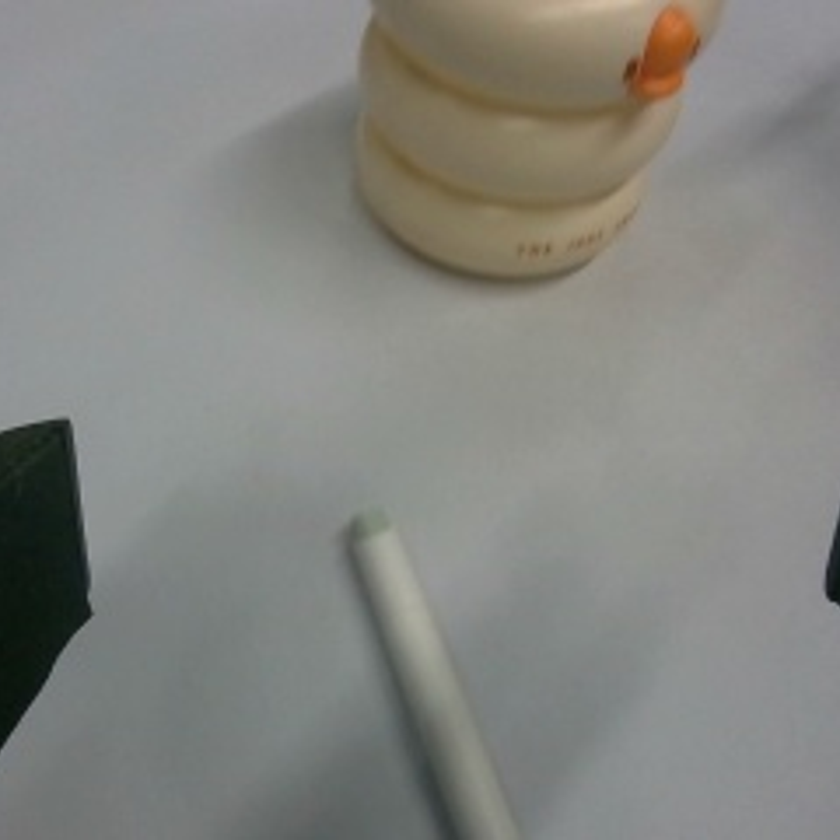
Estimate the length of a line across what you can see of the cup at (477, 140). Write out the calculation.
Physical size ≈ 9.9 cm
Opposite edges: (355, 140), (663, 140)
Size in pixels = 663 − 355 = 308 px
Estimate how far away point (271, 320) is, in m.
0.25
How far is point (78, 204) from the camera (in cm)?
27.2
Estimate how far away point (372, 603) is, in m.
0.20
